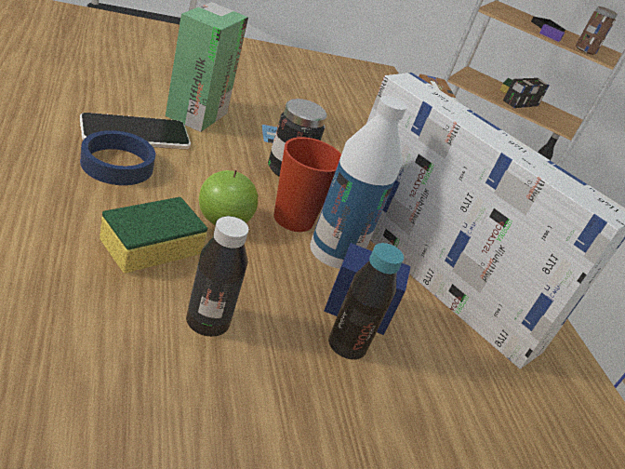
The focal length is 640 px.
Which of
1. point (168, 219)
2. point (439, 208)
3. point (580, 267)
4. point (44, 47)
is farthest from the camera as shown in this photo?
point (44, 47)

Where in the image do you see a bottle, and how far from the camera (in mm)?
[360,185], 711 mm

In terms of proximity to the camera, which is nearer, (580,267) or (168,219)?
(580,267)

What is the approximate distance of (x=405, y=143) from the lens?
0.77 m

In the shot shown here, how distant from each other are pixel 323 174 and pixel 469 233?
18.1 centimetres

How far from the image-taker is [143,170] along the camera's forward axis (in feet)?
2.61

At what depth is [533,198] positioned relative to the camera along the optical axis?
666 mm

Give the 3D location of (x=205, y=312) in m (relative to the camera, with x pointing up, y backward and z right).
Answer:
(-0.075, -0.614, -0.104)

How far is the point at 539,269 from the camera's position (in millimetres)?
680

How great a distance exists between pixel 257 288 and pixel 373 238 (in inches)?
7.90

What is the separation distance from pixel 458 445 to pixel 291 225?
0.33 metres

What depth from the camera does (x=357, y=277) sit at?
2.042 ft

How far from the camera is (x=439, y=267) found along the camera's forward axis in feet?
2.54

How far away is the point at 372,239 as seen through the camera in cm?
84.3

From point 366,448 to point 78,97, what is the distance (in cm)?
65.9

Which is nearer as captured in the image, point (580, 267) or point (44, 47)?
point (580, 267)

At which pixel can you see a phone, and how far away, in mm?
(139,127), 894 mm

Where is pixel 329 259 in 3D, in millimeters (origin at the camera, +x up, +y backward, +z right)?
(-30, -774, 21)

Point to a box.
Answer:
(205, 65)

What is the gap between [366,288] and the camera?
61.3 cm
